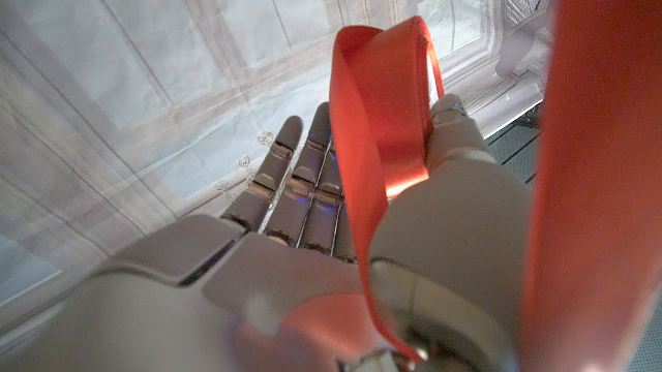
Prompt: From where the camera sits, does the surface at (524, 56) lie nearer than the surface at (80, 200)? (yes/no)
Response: No.

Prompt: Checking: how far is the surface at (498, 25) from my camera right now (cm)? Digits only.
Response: 55.2

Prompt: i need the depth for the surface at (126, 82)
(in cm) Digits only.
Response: 30.3

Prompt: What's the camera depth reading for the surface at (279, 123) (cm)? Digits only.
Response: 41.6

